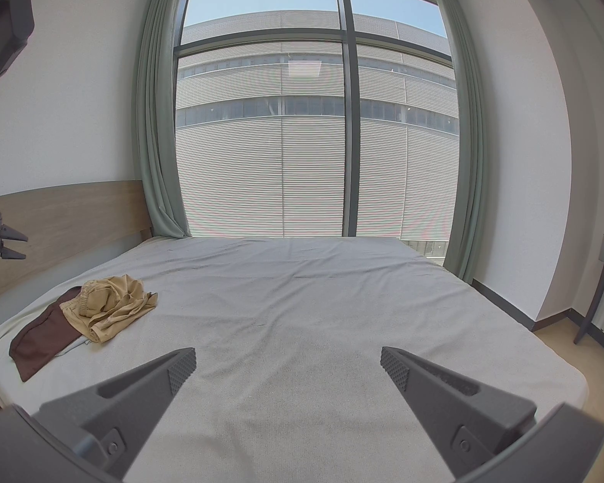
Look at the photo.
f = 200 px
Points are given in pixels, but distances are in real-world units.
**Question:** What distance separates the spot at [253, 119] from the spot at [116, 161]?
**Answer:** 107 cm

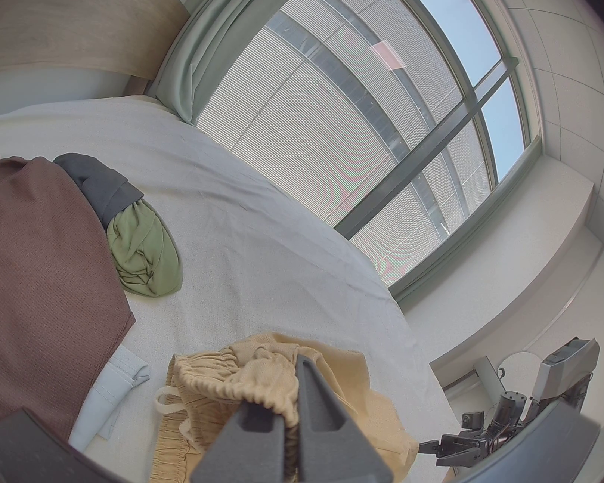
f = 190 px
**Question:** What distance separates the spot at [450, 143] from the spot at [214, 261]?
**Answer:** 185 cm

